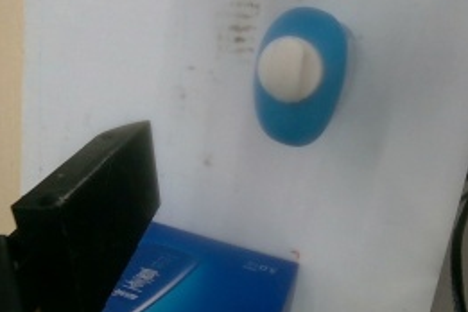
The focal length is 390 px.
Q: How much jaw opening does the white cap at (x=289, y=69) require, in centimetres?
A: 3.2
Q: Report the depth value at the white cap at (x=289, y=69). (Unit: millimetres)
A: 193
